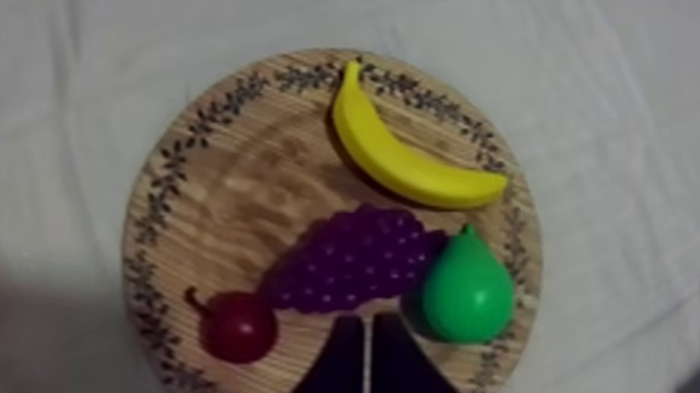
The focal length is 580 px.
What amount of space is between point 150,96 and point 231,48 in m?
0.077

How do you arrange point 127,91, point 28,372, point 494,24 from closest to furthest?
point 28,372 → point 127,91 → point 494,24

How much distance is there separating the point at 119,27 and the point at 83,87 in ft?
0.197

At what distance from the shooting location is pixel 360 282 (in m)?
0.387

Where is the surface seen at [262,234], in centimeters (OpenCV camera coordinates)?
(-6.6, 2.8, 42.8)

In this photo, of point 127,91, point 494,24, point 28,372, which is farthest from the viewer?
point 494,24

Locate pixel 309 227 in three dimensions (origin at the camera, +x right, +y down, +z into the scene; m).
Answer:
(-0.030, 0.023, 0.438)

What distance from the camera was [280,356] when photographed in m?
0.410

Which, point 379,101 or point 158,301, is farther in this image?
point 379,101

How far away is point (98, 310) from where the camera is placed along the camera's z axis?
39.1 centimetres

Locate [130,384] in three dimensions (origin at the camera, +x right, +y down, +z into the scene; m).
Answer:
(-0.161, 0.137, 0.384)

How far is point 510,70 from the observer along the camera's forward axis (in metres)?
0.512

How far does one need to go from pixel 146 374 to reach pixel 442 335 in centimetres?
21.7

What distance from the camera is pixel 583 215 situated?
1.624 ft

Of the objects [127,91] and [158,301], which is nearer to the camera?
[158,301]

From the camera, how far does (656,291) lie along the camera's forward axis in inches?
19.54

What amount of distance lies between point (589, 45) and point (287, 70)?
31.4 centimetres

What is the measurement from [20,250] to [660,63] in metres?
0.651

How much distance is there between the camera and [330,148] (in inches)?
17.89

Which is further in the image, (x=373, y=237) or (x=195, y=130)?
(x=195, y=130)

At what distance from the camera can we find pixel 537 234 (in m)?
0.465

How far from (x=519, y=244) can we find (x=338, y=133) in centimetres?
17.4

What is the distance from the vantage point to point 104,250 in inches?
15.80
